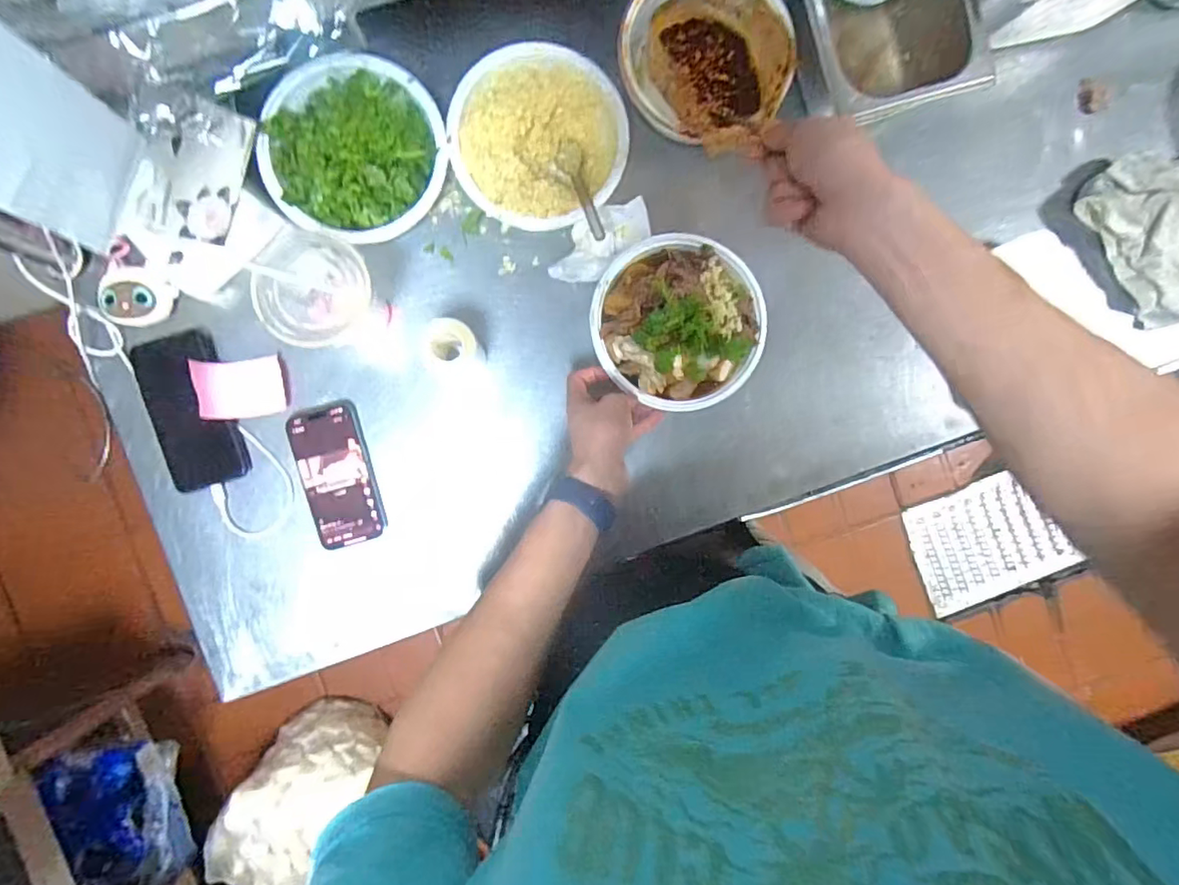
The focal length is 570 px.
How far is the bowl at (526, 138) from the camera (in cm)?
56.8
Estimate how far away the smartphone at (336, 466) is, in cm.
59.5
